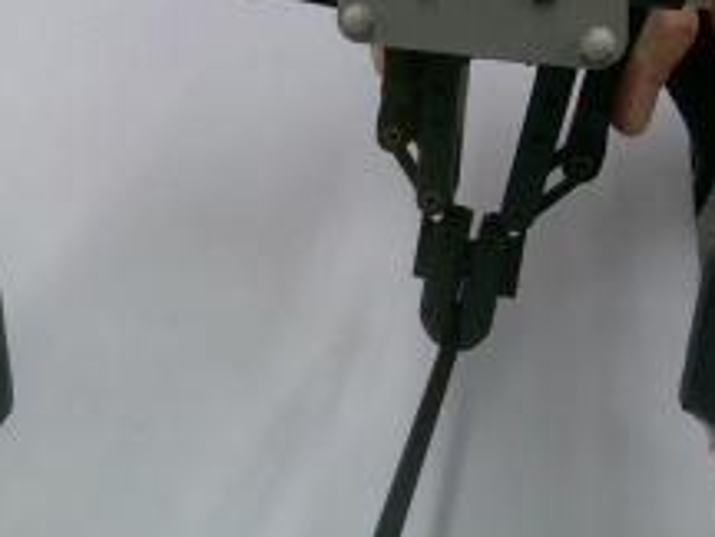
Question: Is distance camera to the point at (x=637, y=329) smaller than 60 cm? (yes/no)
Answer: yes

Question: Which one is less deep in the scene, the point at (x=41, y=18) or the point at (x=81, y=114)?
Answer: point at (x=81, y=114)

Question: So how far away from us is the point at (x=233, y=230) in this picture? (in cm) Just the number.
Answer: 34.8

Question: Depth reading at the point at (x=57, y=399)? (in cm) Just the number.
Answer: 26.5

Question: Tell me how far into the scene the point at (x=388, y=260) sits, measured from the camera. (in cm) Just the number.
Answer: 34.9

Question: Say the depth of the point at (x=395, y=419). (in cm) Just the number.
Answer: 28.5

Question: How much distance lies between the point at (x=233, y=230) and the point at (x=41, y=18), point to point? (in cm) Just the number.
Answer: 25.8

